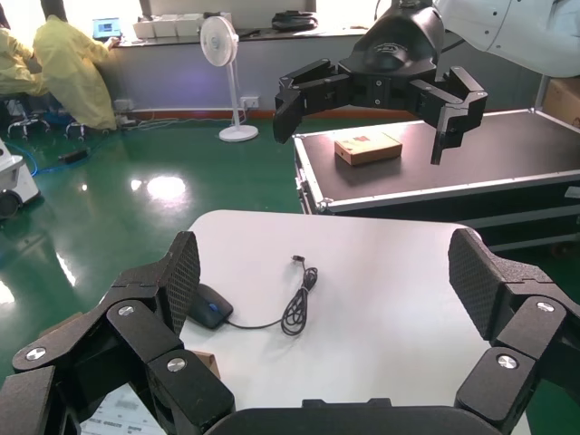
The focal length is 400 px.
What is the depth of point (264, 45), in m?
3.408
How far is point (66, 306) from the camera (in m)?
1.828
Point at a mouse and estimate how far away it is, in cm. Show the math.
Position in the image: (210, 312)
Opposite edges: (198, 323), (218, 293)
Apparent size = sqrt((218 - 198)**2 + (323 - 293)**2) = 36 px
Actual size ~ 5.7 cm
Distance = focal length * actual size / apparent size = 400 * 5.7 / 36 = 63.3 cm
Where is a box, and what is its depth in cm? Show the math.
Position in the image: (372, 147)
Opposite edges: (338, 153), (400, 142)
Apparent size = sqrt((400 - 338)**2 + (153 - 142)**2) = 63 px
Actual size ~ 28.8 cm
Distance = focal length * actual size / apparent size = 400 * 28.8 / 63 = 182.9 cm
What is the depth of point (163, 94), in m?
3.759
